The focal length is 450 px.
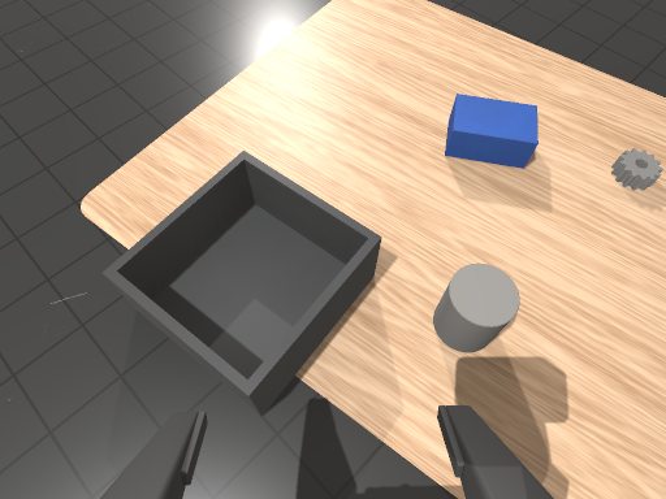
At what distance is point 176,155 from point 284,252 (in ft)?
0.373

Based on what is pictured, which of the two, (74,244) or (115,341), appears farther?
(74,244)

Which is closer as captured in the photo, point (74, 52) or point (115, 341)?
point (115, 341)

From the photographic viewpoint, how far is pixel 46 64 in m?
0.367

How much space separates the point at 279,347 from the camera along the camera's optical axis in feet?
0.666

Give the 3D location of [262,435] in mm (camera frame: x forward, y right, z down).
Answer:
(228, -36, 94)

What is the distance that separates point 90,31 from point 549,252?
40.5 cm

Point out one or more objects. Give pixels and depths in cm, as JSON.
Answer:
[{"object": "cylinder", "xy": [475, 307], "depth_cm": 22.0}, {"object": "gear", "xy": [636, 169], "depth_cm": 30.2}, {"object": "tray", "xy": [249, 276], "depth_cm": 26.9}, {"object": "block", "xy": [492, 130], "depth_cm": 29.9}]

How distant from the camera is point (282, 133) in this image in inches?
13.04

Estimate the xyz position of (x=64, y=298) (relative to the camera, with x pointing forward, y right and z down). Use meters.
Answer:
(0.264, -0.156, 0.028)

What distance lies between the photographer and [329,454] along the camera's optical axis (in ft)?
0.734

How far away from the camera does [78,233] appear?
287 mm

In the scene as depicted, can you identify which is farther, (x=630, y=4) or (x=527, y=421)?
(x=630, y=4)

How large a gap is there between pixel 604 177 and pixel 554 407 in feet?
0.556

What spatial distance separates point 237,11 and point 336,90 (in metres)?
0.135

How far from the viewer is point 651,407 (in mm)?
236

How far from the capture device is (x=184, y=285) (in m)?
0.265

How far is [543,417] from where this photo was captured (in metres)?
0.233
